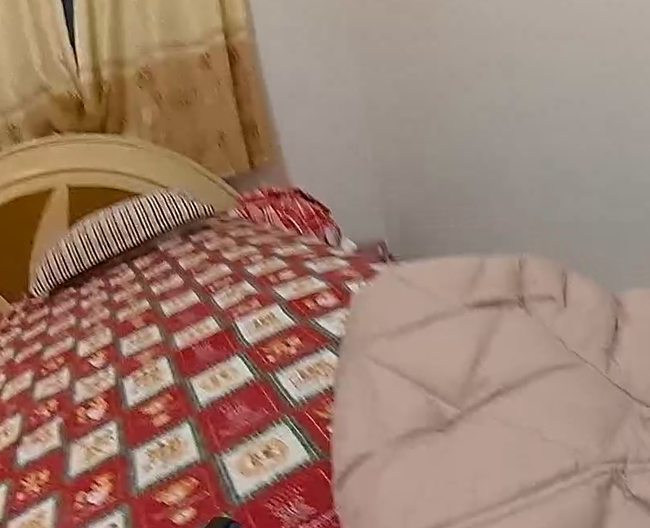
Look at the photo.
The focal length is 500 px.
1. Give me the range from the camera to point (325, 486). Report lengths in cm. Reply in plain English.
Close to 35.3 centimetres.
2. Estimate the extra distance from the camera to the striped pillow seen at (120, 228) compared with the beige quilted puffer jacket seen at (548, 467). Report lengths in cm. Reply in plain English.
Just about 125.3 centimetres.
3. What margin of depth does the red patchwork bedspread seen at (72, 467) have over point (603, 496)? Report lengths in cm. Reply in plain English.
Roughly 33.5 centimetres.
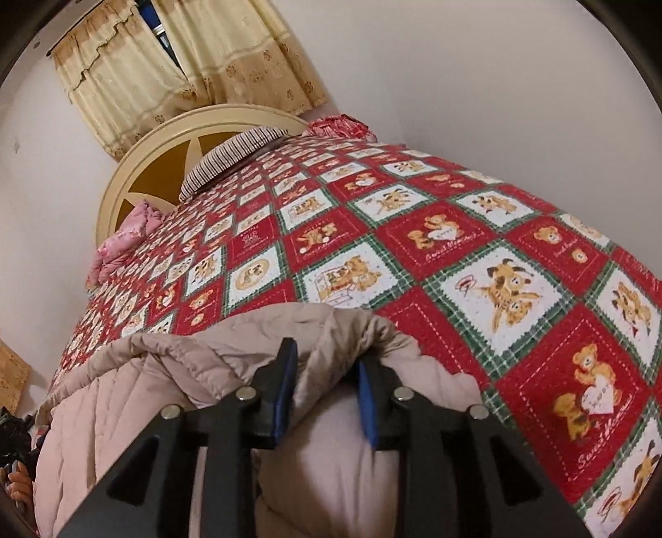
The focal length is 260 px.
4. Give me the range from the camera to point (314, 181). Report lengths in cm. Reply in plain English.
Close to 44.4 centimetres.
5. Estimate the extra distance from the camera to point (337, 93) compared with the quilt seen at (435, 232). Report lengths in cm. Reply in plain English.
Just about 103.7 centimetres.
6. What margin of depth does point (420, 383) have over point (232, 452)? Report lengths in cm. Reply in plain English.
Roughly 5.2 centimetres.
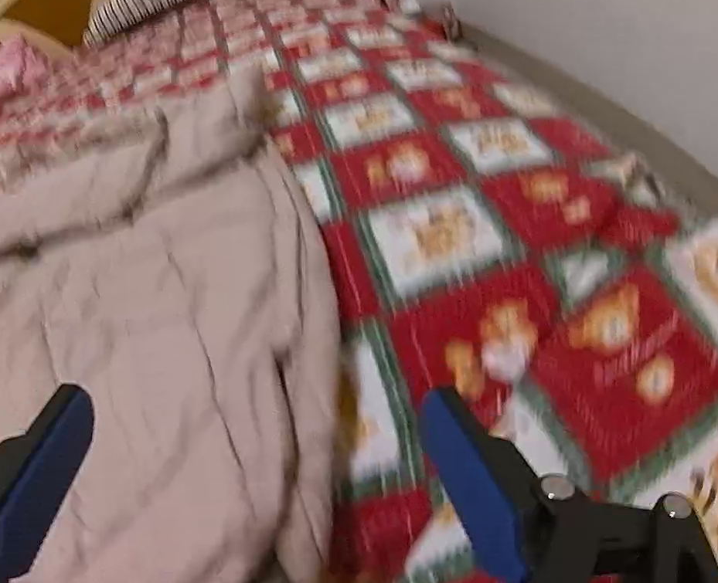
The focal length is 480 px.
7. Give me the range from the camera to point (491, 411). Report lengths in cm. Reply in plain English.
Close to 19.4 centimetres.
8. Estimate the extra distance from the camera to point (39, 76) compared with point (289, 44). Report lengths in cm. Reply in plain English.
Just about 56.1 centimetres.
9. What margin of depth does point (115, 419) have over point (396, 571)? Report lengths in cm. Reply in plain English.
Roughly 4.3 centimetres.
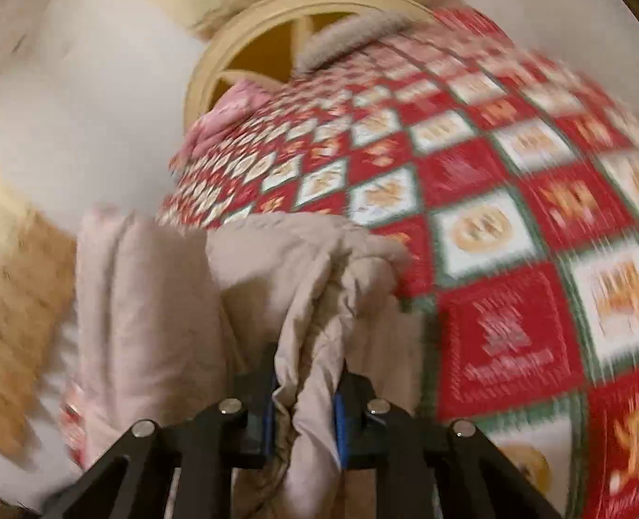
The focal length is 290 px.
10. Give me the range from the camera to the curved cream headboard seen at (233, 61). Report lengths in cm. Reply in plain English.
Close to 129.2 centimetres.
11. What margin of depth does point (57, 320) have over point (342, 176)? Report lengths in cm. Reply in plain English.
Roughly 75.8 centimetres.
